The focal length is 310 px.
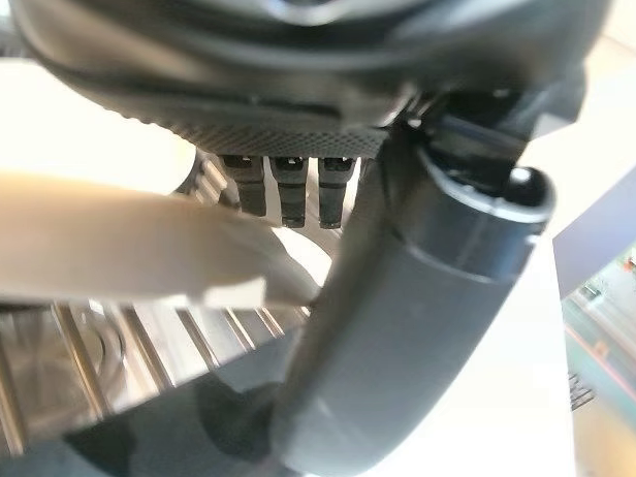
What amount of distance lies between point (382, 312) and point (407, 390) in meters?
0.02

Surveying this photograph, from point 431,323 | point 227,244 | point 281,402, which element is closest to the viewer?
point 431,323

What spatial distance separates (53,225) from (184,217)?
1.36 inches

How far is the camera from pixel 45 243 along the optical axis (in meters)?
0.09

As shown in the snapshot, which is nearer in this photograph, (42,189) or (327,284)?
(327,284)

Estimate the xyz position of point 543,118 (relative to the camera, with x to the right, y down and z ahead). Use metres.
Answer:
(0.038, -0.020, 0.053)

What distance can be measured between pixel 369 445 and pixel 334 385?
0.069 ft

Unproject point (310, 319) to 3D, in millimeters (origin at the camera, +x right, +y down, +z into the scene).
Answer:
(-2, 19, 72)

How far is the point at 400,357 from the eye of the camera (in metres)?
0.06

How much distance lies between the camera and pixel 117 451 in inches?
3.50

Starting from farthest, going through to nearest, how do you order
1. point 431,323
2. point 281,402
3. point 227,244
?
point 227,244 → point 281,402 → point 431,323

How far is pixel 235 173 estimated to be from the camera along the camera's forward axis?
120 mm

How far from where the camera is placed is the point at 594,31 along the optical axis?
4.3 cm

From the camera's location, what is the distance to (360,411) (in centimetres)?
6.7

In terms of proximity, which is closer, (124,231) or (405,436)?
(405,436)

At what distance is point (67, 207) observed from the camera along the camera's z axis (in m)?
0.10

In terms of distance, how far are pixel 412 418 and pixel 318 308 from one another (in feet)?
0.11

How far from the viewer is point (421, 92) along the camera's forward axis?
51 mm

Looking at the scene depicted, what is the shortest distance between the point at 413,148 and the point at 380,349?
0.04m

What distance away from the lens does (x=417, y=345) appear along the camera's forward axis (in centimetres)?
5.9

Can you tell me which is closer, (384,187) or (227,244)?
(384,187)

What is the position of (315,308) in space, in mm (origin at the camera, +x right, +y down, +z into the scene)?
(-1, 16, 71)
